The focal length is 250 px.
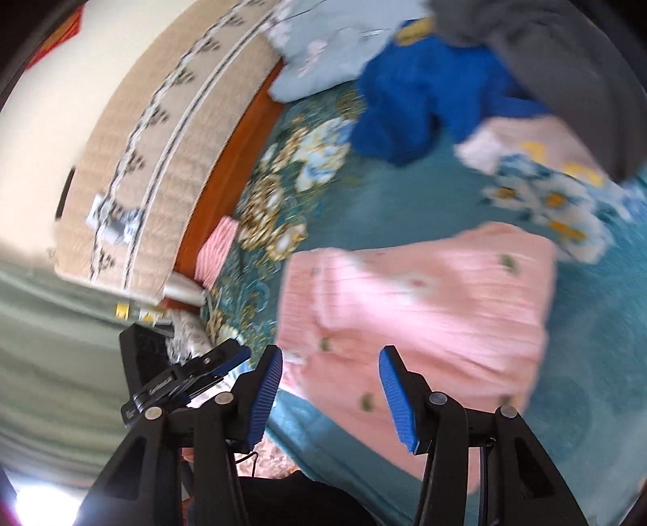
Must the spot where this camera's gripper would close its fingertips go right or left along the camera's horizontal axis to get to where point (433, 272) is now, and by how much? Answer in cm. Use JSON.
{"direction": "right", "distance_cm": 8.6}

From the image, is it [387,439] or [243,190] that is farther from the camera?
[243,190]

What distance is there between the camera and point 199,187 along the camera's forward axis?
68.0cm

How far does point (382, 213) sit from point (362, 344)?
8.04 inches

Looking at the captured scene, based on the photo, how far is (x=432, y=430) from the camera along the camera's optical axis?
0.06 metres

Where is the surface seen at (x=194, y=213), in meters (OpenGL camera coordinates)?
(-0.432, 0.234, -0.704)

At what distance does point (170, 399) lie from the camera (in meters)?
0.19

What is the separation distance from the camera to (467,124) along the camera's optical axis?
0.21m

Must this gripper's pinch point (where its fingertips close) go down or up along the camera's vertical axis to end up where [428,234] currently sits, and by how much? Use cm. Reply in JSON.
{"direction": "up", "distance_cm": 10.0}

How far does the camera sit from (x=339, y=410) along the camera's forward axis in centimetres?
23.3

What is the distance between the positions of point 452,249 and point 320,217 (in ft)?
1.00

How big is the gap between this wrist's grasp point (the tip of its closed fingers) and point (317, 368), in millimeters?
148

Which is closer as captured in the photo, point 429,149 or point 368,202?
point 429,149

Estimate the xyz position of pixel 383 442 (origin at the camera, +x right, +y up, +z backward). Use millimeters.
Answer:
(51, -144, -191)

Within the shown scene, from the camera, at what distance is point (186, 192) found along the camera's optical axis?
2.144 feet

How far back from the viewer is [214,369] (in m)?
0.22

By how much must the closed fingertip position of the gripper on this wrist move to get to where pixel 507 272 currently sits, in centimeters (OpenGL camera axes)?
(13.6, 4.6, -2.3)

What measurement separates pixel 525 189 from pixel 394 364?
0.877ft

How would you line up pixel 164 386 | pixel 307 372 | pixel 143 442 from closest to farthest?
pixel 143 442, pixel 164 386, pixel 307 372

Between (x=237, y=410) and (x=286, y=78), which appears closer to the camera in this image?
(x=237, y=410)

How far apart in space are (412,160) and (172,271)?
76.4cm

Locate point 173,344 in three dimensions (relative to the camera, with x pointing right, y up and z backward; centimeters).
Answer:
(-49.5, -19.3, -67.5)

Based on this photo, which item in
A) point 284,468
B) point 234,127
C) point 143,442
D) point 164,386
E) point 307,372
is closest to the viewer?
point 143,442

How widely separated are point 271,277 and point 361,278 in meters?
0.34

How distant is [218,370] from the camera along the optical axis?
0.23m

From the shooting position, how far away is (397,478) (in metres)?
0.23

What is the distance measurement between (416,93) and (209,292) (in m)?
0.75
